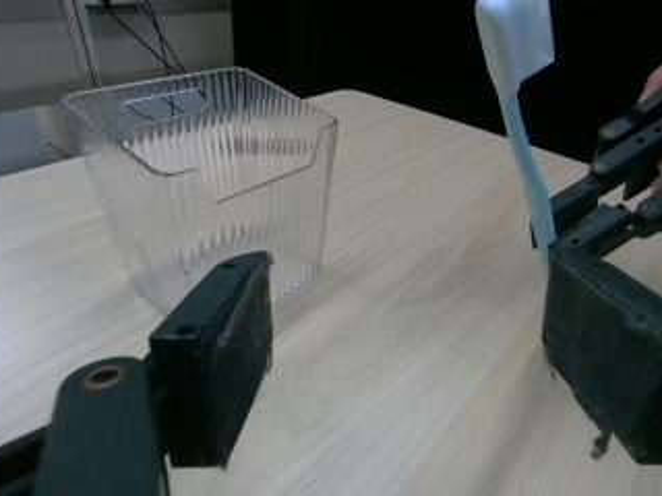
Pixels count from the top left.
(1) In this picture, how far from the camera is the spot at <437, 178>? Roughly is fine.
Solution: 44 cm.
(2) Taking depth into account, what's the distance between the spot at <416, 428> and the spot at <69, 73>? Roughly is fine.
Solution: 155 cm.
(3) Is the spot at <17, 83> more remote from the camera than the spot at <460, 147>?
Solution: Yes.
(4) Which one is closer to the lens, the spot at <416, 428> or the spot at <292, 265>, in this image?
Solution: The spot at <416, 428>.
(5) Determine whether the spot at <69, 73> is positioned farther from the camera than the spot at <197, 81>.
Solution: Yes.
